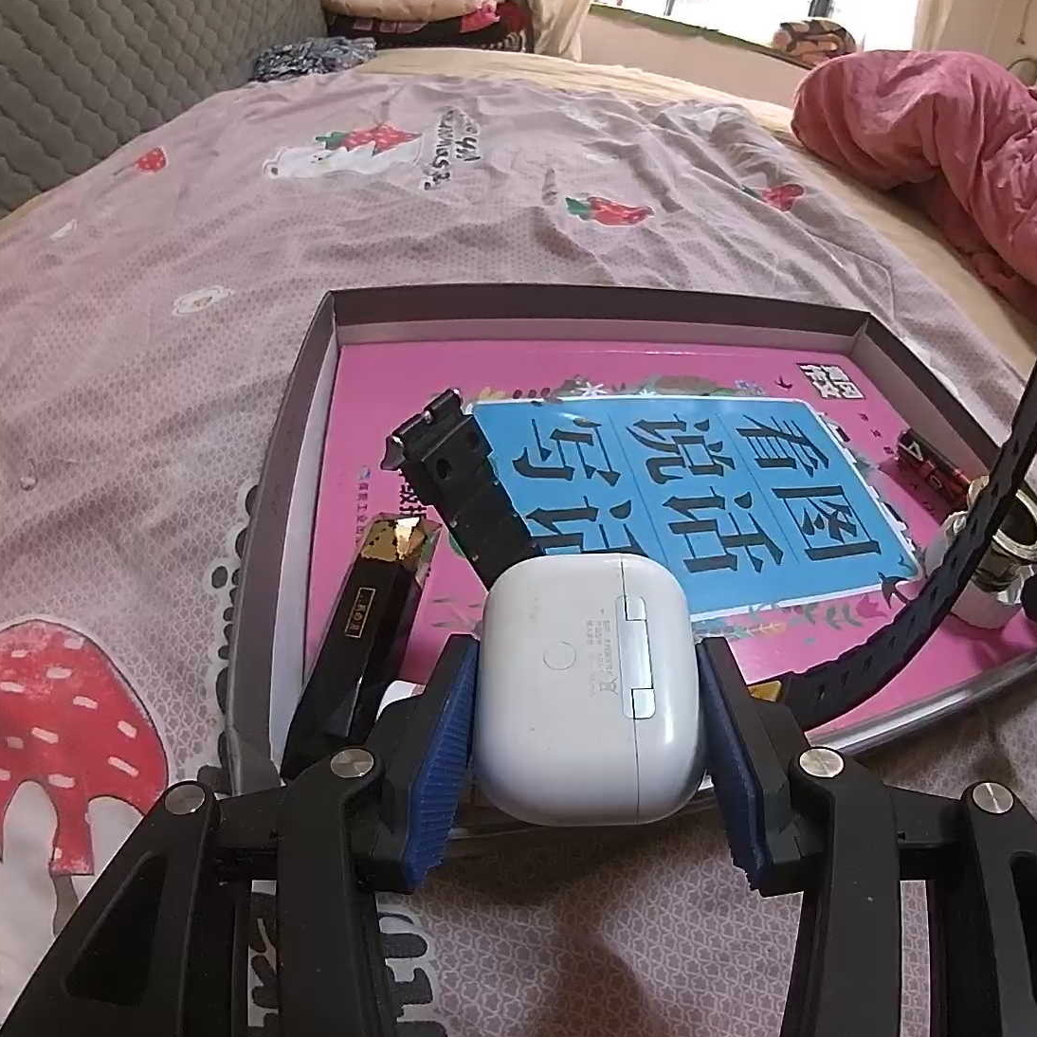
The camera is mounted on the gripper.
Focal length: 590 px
i wonder if the white case at x=590, y=733 is wider than 9 centimetres

No

Please identify which of the white case at x=590, y=733 and the black strap at x=837, y=685 is nearest the camera.

white case

Roughly how far is the white case at x=590, y=733 from the black strap at x=837, y=685 in the actual scene (centimetres)? Number only.

6.2

